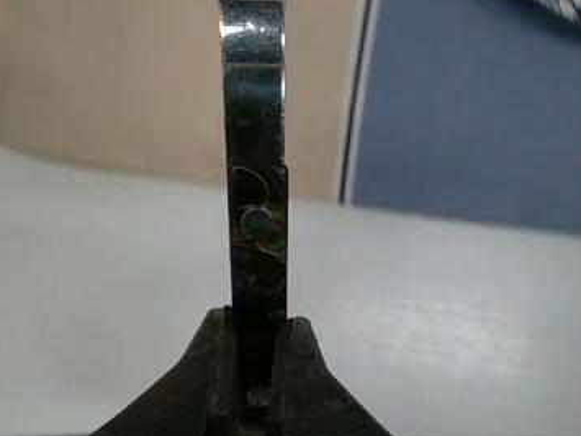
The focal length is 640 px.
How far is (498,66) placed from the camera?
26.3cm

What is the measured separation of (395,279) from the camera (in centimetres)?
27.7

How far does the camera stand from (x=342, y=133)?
0.263 m

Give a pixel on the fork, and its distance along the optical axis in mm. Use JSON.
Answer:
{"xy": [252, 149], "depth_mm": 119}

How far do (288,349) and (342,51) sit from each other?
170 mm

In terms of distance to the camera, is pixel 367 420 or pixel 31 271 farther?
pixel 31 271

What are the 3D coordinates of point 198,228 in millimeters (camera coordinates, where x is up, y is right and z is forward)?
(-5, -38, 267)

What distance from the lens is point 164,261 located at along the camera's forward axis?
0.879ft

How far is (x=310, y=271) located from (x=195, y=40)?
104mm

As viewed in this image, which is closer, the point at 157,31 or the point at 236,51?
the point at 236,51

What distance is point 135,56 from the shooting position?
0.830 ft

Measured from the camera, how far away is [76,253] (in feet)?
0.868

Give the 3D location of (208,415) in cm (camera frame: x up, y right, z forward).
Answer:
(-2.7, -1.1, 8.5)

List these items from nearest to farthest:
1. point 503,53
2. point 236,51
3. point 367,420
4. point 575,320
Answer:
point 367,420 < point 236,51 < point 503,53 < point 575,320

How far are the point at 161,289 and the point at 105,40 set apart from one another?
0.334 feet

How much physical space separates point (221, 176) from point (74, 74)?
0.069 m

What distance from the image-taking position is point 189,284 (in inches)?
10.65

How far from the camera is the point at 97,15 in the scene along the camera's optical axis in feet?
0.818
